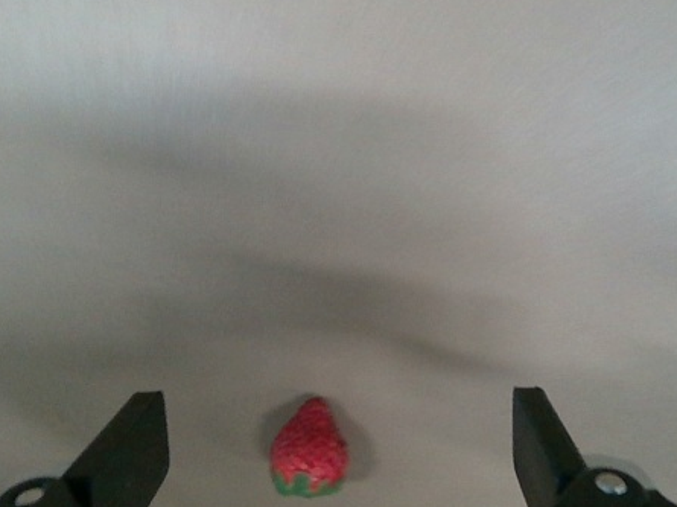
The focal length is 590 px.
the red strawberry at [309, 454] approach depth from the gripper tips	7.2 cm.
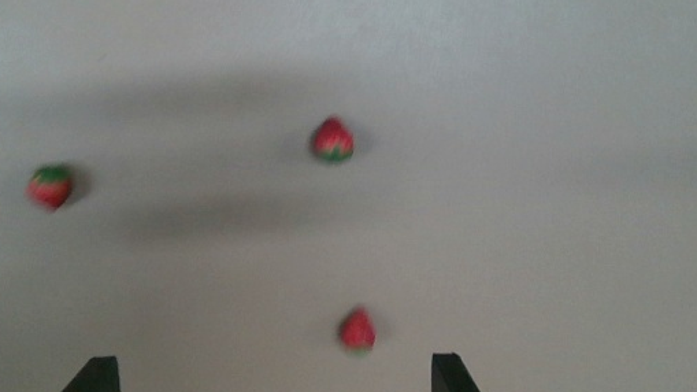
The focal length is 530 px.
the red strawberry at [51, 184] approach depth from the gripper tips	25.7 cm.
